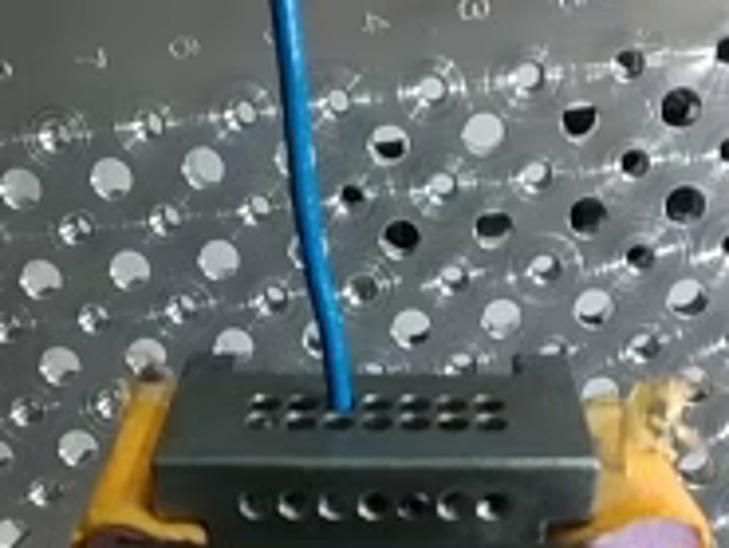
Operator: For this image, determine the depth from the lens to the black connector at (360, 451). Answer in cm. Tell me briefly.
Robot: 11.5 centimetres from the camera.
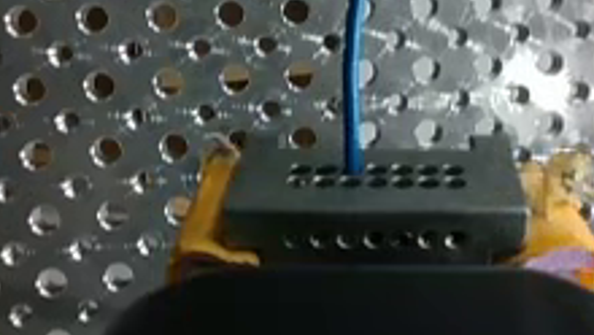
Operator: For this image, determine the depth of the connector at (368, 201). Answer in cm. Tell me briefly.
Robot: 11.3 centimetres from the camera.
